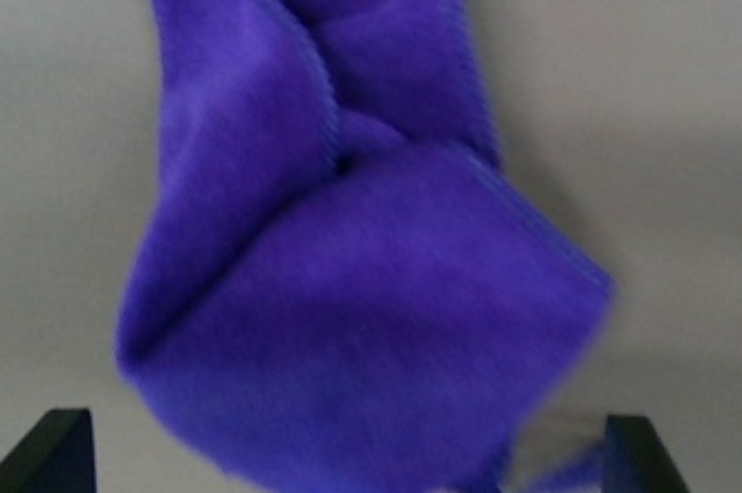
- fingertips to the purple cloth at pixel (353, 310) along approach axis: 0.06 m
